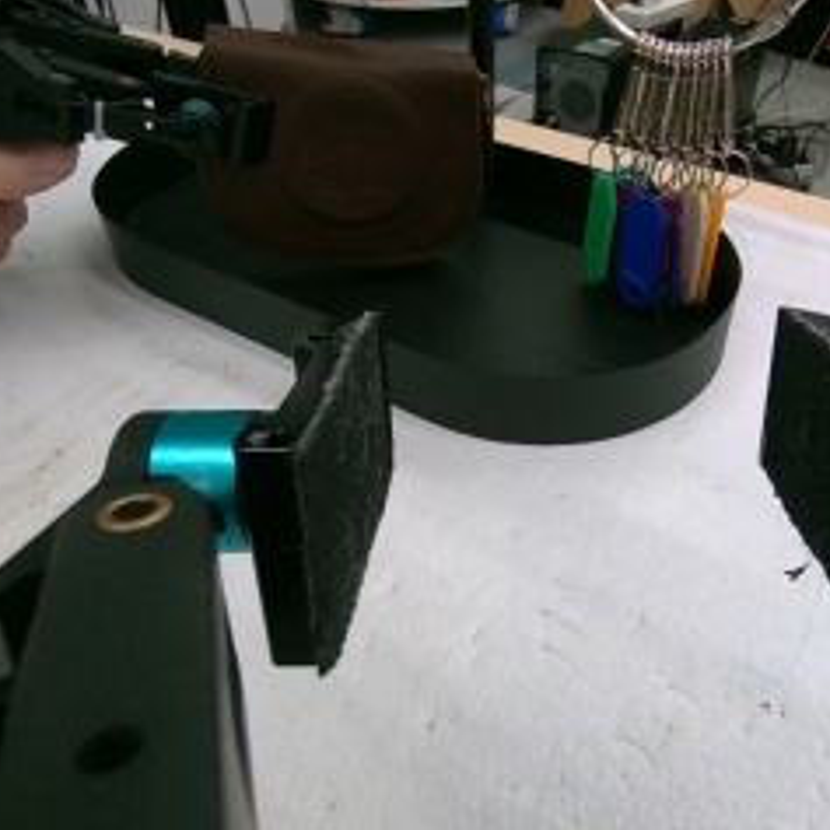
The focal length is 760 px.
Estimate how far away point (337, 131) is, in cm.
28.0
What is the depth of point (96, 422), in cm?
26.2
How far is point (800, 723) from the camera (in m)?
0.185
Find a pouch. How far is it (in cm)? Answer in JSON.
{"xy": [344, 148], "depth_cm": 28.4}
